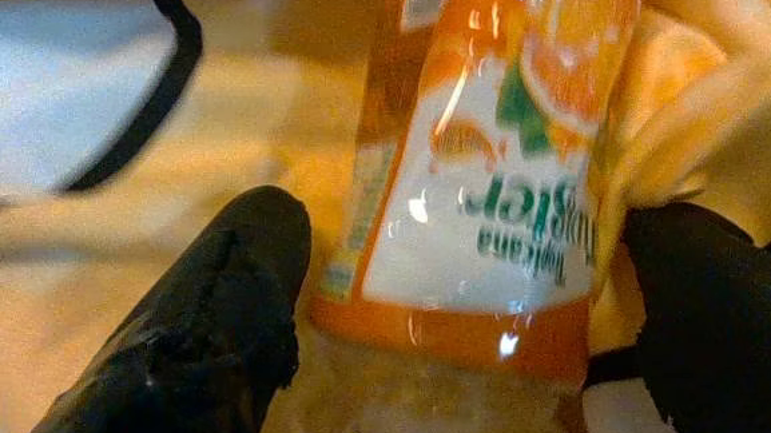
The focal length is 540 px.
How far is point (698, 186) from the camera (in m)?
0.091
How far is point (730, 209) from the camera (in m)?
0.096
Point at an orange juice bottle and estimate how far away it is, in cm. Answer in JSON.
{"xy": [461, 269], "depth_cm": 8.1}
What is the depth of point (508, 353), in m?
0.081
